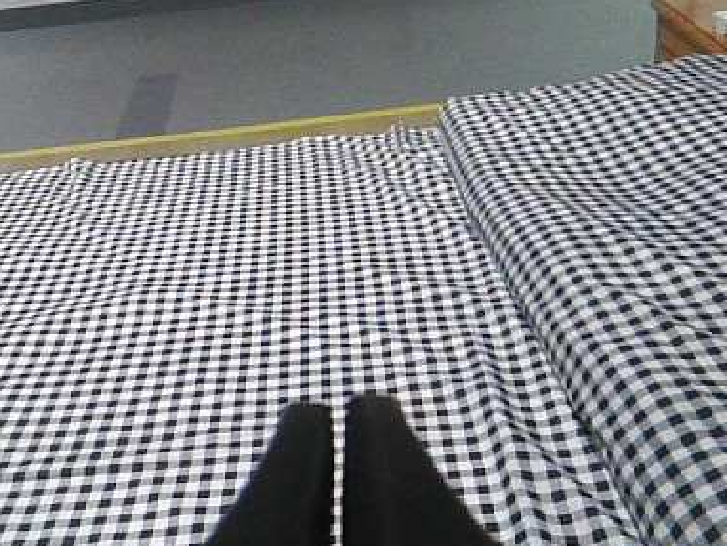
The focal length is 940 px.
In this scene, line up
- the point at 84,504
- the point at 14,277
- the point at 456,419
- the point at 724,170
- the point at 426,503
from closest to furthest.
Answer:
the point at 426,503
the point at 84,504
the point at 456,419
the point at 724,170
the point at 14,277

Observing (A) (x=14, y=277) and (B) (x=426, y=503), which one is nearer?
(B) (x=426, y=503)

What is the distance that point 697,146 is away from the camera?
112.1cm

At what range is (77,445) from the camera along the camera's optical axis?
851mm

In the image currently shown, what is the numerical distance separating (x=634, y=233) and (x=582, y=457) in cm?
28.3

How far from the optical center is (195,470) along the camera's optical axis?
80.9 centimetres

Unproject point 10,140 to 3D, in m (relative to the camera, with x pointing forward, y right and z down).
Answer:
(3.080, -1.163, -0.437)

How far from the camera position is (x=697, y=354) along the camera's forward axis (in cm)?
76.8

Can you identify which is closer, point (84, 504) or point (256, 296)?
point (84, 504)

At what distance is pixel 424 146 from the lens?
1399 mm

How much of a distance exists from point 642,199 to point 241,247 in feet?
1.565

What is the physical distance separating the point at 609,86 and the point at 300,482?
1.298 meters

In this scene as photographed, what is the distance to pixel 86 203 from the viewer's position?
4.409 feet

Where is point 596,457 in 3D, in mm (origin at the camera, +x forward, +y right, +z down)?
(770, 185, 146)

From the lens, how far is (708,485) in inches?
25.36

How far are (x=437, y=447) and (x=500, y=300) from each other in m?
0.239

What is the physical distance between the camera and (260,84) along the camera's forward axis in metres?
3.349

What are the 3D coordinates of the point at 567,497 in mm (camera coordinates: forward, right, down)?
(738, 155, 171)

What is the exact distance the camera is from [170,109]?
10.444ft

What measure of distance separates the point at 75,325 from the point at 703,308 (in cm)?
64.5

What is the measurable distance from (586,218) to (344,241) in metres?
0.302

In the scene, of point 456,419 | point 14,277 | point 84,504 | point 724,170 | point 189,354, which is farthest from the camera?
point 14,277

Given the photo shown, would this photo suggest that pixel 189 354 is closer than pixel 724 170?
Yes
